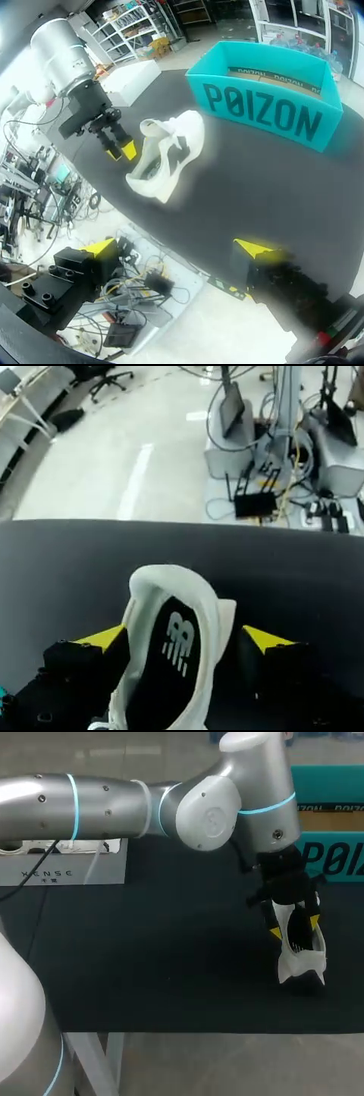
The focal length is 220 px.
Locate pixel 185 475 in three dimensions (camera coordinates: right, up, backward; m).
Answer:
(0.021, 0.445, -1.284)

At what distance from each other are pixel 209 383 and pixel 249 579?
2.164 metres

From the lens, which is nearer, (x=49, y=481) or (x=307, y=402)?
(x=307, y=402)

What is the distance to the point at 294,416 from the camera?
70.9 cm

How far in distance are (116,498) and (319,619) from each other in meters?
1.387

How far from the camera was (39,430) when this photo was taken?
2374 millimetres

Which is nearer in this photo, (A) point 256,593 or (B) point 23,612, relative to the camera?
(A) point 256,593

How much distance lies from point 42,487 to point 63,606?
1.983 meters

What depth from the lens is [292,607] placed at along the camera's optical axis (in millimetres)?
211

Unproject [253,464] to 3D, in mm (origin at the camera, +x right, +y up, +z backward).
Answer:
(323, 375, -896)

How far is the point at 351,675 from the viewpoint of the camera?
15.9 cm

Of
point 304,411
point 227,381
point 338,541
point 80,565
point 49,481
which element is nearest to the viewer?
point 338,541

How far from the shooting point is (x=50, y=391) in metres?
2.329

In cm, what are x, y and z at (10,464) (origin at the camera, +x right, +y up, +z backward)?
(-232.2, 111.4, -211.9)

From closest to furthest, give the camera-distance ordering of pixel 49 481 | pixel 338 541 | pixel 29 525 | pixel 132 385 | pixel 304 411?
pixel 338 541 < pixel 29 525 < pixel 304 411 < pixel 49 481 < pixel 132 385

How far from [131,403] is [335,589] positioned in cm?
233.6

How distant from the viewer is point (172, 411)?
1587 millimetres

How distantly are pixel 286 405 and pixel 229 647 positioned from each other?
0.902 m

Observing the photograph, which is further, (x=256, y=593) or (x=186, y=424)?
(x=186, y=424)

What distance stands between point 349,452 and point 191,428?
3.659 ft

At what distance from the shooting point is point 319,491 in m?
0.872

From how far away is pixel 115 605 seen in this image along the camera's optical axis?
269 mm

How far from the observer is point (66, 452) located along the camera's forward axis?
6.014ft
